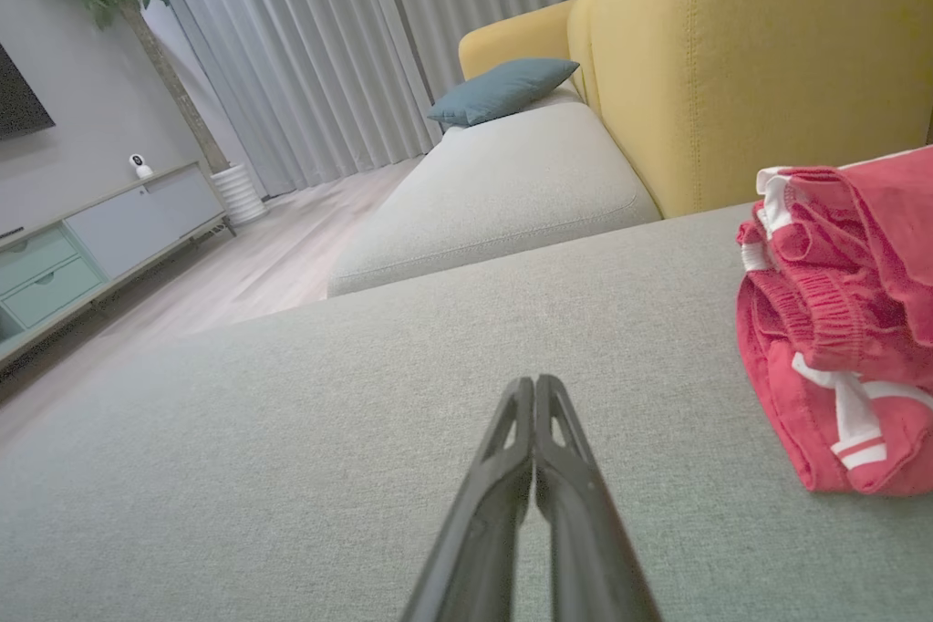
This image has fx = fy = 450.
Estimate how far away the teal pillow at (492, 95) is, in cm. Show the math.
Actual size ~ 51.9 cm
Opposite edges: (440, 122), (563, 60)
Size in pixels = sqrt((563 - 440)**2 + (122 - 60)**2) = 138 px
Depth = focal length * actual size / size in pixels = 450 * 51.9 / 138 = 169.2 cm
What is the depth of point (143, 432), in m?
0.383
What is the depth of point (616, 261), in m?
0.404
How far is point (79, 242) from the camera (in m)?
1.952
